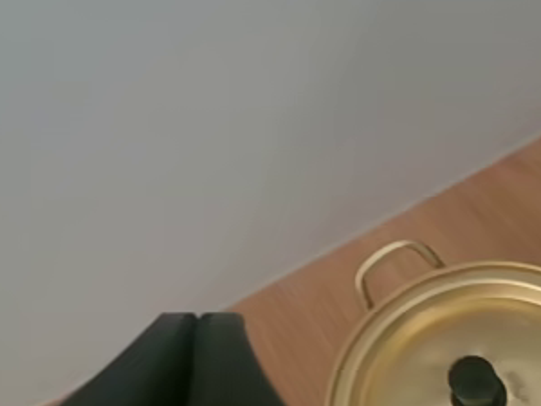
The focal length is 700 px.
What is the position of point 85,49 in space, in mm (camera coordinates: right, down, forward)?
(-105, -88, 397)

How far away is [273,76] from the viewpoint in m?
0.444

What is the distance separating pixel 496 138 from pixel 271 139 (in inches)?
7.27

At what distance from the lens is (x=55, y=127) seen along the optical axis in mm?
421

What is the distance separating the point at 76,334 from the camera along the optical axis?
540mm

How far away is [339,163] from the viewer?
50.7 cm

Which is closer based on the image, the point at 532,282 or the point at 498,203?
the point at 532,282

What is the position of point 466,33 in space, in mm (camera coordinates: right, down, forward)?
(132, -115, 467)

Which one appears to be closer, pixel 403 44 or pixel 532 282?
pixel 532 282

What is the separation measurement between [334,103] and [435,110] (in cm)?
8.1

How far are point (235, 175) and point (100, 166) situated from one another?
93 mm

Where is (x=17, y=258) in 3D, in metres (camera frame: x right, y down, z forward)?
(-0.171, 0.037, 0.475)

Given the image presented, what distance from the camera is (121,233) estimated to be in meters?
0.489

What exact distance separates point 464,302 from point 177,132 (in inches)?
8.05

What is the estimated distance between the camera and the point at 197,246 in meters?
0.518

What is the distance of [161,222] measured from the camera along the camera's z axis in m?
0.494

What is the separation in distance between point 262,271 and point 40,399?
0.685 feet

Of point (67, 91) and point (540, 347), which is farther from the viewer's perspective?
point (67, 91)

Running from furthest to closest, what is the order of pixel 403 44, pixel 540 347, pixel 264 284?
1. pixel 264 284
2. pixel 403 44
3. pixel 540 347

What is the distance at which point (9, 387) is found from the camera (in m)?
0.555

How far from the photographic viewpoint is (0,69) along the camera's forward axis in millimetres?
389

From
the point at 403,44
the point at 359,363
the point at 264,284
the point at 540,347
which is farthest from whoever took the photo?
the point at 264,284

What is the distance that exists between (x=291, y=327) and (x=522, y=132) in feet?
0.767
